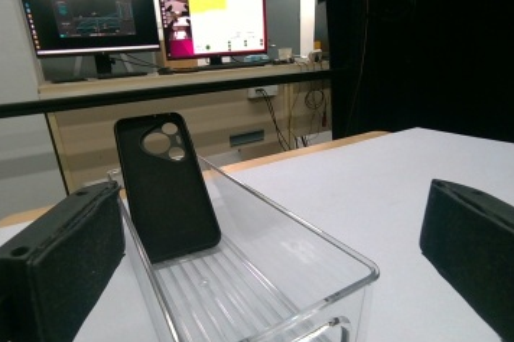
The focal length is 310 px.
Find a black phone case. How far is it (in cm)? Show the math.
Pixel: (169, 202)
Edges: (127, 195), (199, 172)
Apparent size = √((199 − 127)² + (195 − 172)²) = 76 px
Real size ≈ 7.5 cm
Distance from the camera = focal length × real size / apparent size = 310 × 7.5 / 76 = 30.6 cm
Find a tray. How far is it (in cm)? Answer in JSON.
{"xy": [272, 289], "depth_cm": 24.3}
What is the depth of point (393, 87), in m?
1.57
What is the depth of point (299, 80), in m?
1.38
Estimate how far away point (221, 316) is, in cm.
22.2
